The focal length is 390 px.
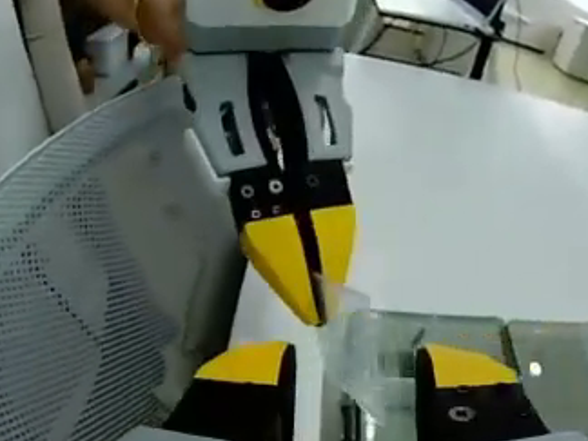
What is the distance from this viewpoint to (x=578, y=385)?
0.713 ft

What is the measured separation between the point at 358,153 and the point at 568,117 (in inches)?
22.50

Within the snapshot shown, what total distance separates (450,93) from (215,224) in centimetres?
54.3

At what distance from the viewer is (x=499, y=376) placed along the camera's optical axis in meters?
0.079

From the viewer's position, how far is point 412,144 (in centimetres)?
49.6

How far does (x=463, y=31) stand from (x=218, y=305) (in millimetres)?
755

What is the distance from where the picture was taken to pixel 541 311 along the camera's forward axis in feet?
0.991

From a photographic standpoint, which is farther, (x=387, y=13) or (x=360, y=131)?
(x=387, y=13)

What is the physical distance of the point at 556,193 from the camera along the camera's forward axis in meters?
0.443

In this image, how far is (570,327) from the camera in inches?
9.93

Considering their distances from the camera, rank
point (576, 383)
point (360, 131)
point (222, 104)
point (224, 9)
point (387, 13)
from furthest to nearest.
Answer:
1. point (387, 13)
2. point (360, 131)
3. point (576, 383)
4. point (222, 104)
5. point (224, 9)

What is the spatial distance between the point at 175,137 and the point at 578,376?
14.34 inches

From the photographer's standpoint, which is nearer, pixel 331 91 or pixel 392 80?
pixel 331 91

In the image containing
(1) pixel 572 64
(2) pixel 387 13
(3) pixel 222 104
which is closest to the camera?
(3) pixel 222 104

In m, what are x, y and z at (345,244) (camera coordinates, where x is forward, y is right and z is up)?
(0.158, 0.021, -0.010)

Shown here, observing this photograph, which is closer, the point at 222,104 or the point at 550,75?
the point at 222,104

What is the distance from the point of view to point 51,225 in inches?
7.55

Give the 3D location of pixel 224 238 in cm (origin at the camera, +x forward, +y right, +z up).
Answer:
(33.1, -6.1, -1.6)

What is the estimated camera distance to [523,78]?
9.816ft

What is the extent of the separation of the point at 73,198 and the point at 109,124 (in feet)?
0.175

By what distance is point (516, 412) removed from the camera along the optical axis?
64 mm

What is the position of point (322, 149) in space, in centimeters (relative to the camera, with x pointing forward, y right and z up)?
(16.8, 1.2, 3.1)

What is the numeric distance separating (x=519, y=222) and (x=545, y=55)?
16.274 feet
